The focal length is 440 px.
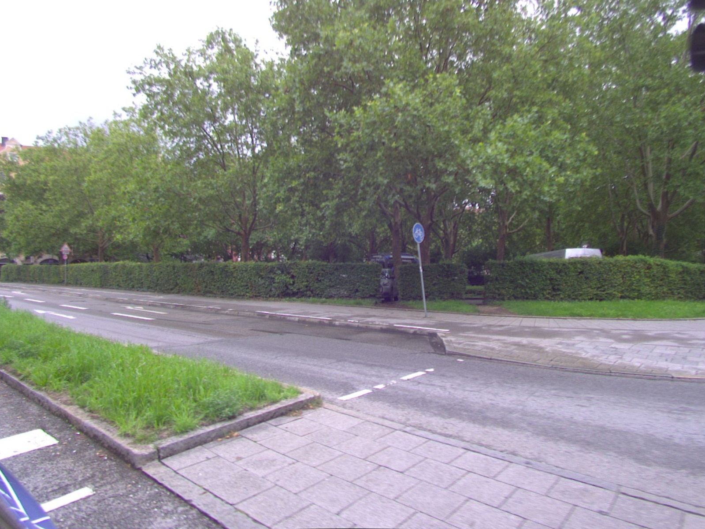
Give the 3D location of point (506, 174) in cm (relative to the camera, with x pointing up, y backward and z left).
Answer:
(221, -1104, -388)

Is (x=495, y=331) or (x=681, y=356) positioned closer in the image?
(x=681, y=356)

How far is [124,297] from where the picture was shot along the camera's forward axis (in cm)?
2635

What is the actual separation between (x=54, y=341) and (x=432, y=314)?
10.9m

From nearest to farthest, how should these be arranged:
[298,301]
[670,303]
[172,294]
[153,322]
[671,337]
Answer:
[671,337] → [153,322] → [670,303] → [298,301] → [172,294]

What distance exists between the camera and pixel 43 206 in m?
47.3

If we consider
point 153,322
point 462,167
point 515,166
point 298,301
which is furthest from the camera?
point 298,301

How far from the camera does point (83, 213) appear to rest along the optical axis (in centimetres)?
4487

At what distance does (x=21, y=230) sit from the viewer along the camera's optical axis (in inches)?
1502

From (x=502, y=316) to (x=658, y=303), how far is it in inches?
276

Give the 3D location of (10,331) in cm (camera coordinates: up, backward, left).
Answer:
(-123, -831, 645)

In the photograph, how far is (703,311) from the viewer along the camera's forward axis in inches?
527

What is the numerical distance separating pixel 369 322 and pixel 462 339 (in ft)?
12.8

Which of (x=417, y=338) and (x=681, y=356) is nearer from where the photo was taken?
(x=681, y=356)

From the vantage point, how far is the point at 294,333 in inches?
453

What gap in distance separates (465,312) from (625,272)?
7827mm

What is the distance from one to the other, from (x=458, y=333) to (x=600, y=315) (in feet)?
16.9

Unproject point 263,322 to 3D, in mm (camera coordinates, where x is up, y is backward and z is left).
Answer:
(-1890, -14651, 2964)

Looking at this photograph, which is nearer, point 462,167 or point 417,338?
point 417,338

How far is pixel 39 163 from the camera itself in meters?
50.1

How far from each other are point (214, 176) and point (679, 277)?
2343 cm

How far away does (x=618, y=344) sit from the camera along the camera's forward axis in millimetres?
8955

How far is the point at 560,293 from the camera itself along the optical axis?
58.1ft
